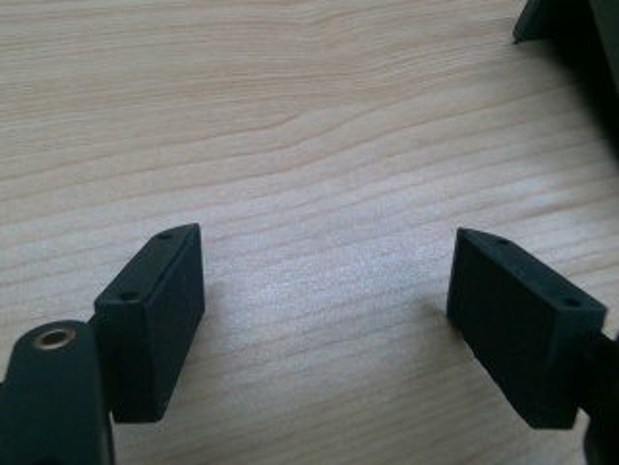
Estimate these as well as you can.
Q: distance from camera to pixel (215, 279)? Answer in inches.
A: Relative to the camera, pixel (215, 279) sits at a depth of 4.5 inches.
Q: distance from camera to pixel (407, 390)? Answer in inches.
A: Relative to the camera, pixel (407, 390) sits at a depth of 4.1 inches.
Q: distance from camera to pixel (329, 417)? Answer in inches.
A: Relative to the camera, pixel (329, 417) sits at a depth of 3.9 inches.
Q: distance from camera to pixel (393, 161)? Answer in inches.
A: Relative to the camera, pixel (393, 161) sits at a depth of 5.4 inches.
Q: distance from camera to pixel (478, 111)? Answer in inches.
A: Relative to the camera, pixel (478, 111) sits at a depth of 5.9 inches.
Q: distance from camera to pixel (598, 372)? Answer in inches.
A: Relative to the camera, pixel (598, 372) sits at a depth of 2.5 inches.
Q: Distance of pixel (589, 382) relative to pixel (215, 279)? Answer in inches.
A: Straight-line distance, pixel (215, 279) to pixel (589, 382): 3.3 inches.
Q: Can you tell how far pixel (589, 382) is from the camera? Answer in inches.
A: The scene depth at pixel (589, 382) is 2.6 inches.
